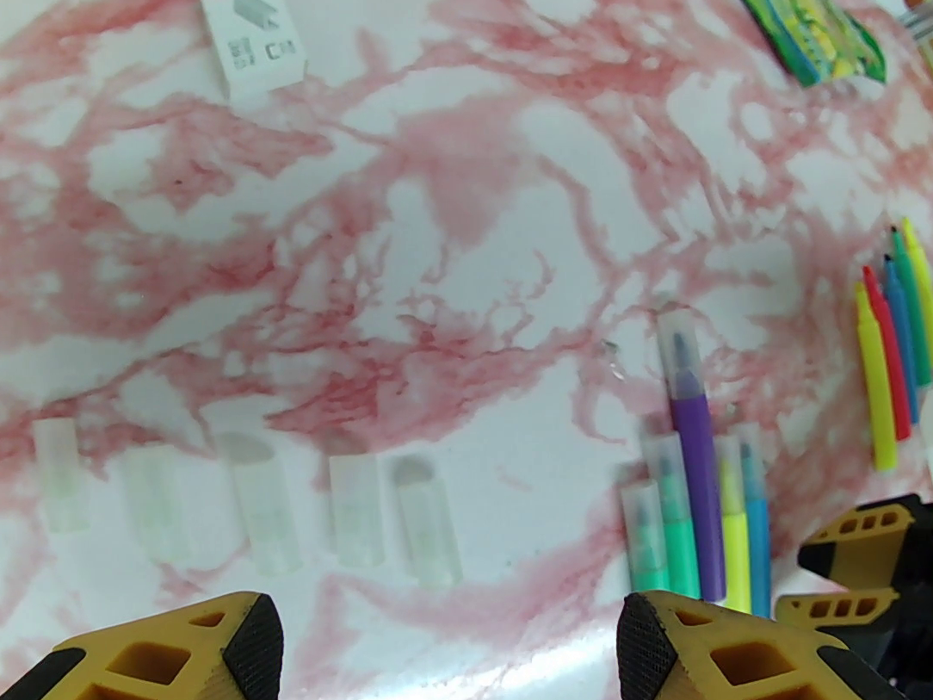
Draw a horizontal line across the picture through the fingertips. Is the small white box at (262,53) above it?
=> Yep.
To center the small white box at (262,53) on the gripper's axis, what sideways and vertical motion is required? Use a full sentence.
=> To center the small white box at (262,53) on the tool axis, the gripper moves 0.054 m left and 0.089 m up.
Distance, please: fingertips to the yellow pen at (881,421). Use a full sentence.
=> From the fingertips, the distance to the yellow pen at (881,421) comes to 0.326 m.
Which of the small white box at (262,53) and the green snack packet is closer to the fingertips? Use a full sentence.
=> When the green snack packet and the small white box at (262,53) are compared by distance to the fingertips, the closer is the small white box.
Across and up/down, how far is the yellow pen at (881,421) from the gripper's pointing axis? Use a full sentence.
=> Aligning the claw with the yellow pen at (881,421) in the end effector's frame takes 0.276 m right and 0.088 m down.
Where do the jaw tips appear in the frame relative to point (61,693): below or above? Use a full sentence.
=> In the frame, the jaw tips are above point (61,693).
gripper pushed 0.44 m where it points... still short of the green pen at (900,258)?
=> nope
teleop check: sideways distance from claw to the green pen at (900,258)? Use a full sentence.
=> Compared with the fingertips, the green pen at (900,258) sits off to the side by 0.336 m right.
